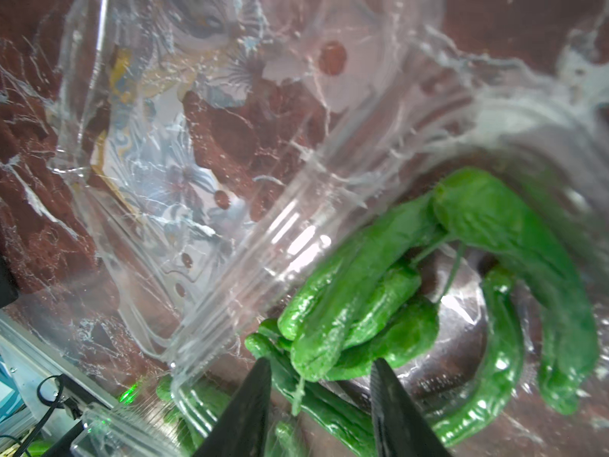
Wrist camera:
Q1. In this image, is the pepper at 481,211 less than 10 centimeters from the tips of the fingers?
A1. yes

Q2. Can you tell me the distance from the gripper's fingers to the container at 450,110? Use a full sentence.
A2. Measured at the fingertips, my distance to the container at 450,110 is 99 millimeters.

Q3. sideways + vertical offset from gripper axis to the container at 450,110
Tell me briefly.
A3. Go 45 millimeters right and 81 millimeters up.

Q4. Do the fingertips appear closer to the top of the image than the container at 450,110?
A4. No.

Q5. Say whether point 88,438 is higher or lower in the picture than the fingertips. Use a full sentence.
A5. Point 88,438 is lower in the picture.

